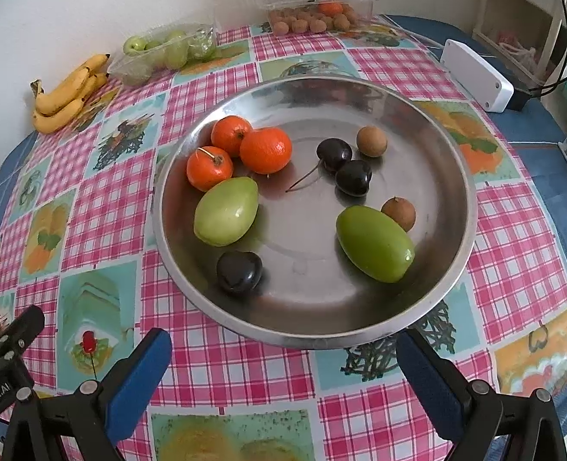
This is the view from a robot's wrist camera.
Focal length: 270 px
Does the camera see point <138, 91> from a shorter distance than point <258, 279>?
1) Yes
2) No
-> 2)
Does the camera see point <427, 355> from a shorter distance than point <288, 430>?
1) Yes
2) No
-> 1)
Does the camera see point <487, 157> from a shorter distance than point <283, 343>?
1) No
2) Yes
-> 1)
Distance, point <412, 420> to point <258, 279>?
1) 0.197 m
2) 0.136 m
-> 2)
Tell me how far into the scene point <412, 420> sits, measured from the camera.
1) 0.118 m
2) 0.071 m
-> 1)
